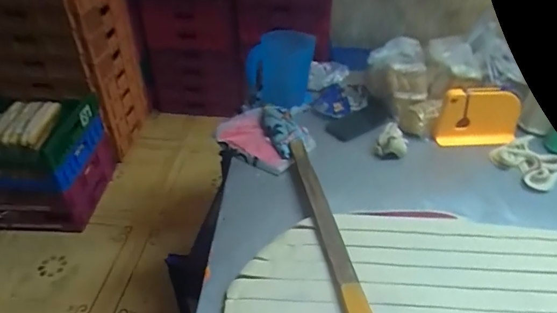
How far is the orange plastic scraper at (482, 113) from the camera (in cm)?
100.9
